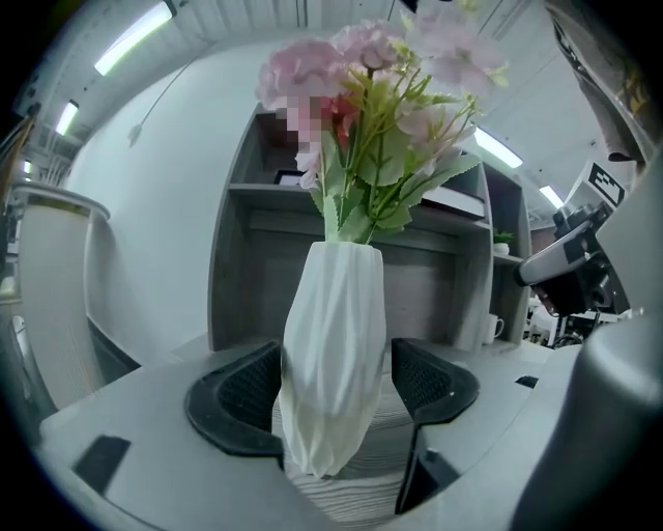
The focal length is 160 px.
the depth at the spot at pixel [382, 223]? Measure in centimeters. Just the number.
8.8
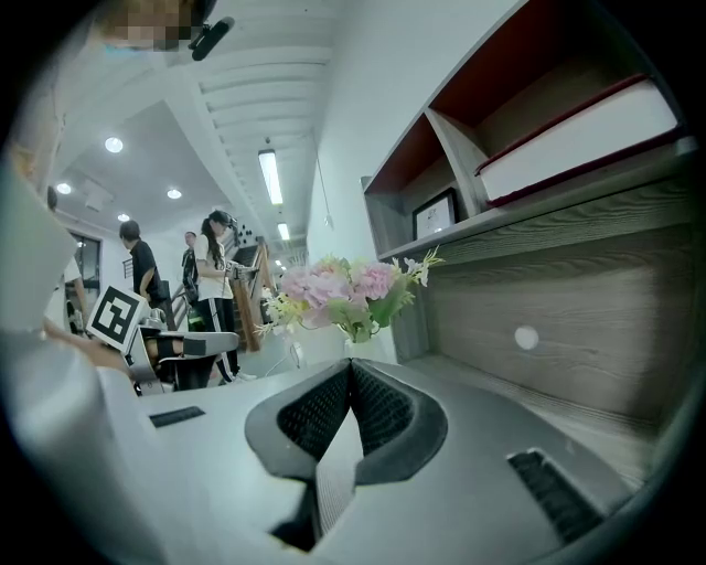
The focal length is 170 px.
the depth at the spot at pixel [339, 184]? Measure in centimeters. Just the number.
109.1
